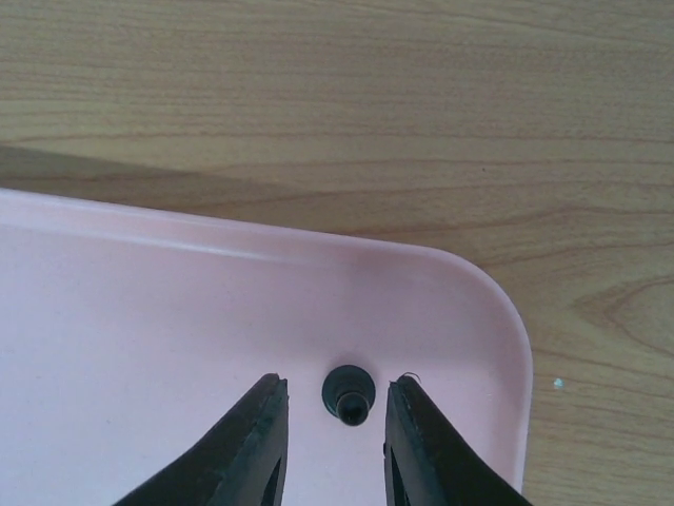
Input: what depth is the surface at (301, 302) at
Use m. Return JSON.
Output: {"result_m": 0.125}
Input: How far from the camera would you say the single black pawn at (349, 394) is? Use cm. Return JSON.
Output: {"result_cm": 11.7}
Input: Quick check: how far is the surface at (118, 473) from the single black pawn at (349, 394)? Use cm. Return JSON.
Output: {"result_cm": 7.2}
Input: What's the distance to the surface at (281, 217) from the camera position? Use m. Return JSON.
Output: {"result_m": 0.130}
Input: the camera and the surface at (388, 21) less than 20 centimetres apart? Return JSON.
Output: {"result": true}
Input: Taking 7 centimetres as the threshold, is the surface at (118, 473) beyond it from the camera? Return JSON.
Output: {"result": true}
